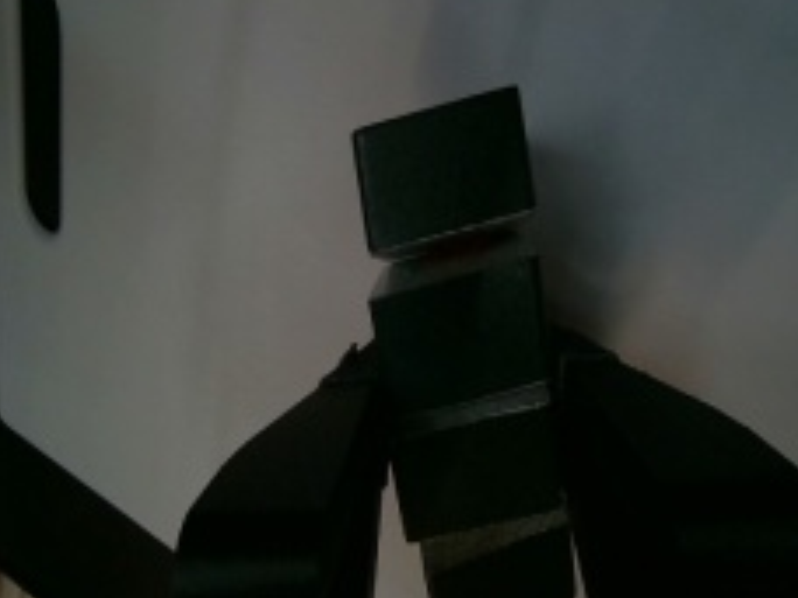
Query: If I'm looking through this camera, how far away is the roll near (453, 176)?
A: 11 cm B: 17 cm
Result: A
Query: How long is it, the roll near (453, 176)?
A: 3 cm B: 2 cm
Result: A
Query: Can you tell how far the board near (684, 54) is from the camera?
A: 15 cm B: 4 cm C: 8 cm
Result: A
